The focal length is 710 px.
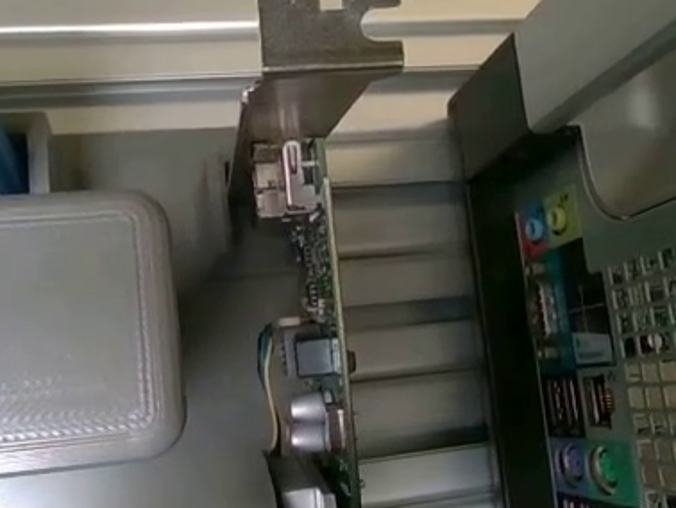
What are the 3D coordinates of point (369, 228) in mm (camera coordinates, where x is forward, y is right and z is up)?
(234, 10, 8)

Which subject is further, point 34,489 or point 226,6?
point 226,6

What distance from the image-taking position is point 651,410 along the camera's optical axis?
0.172 metres

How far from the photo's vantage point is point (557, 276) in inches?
8.13

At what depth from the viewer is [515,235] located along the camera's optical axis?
22.5 cm

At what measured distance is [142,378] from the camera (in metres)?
0.065

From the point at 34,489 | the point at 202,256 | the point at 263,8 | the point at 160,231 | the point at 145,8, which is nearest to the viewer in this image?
the point at 160,231

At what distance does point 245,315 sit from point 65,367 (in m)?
0.149

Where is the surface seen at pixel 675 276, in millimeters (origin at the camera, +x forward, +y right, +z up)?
(164, 75, -5)

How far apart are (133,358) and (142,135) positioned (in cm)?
16.7

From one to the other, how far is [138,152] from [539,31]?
12.0 centimetres

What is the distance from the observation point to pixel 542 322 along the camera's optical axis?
21.3 cm

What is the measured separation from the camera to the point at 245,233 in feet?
0.713

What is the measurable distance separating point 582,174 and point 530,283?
0.039m

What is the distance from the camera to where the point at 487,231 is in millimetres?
227

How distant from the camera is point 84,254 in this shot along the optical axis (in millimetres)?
66

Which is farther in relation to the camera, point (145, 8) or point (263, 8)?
point (145, 8)

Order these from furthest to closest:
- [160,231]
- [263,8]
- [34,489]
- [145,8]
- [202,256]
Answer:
[145,8] → [202,256] → [34,489] → [263,8] → [160,231]

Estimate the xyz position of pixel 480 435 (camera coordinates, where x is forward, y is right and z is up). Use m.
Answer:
(0.228, 0.045, -0.058)

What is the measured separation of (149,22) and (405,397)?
0.489 ft

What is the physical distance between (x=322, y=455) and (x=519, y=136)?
0.108 m

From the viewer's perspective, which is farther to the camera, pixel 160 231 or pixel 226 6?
pixel 226 6

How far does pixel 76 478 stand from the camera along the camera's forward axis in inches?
7.43
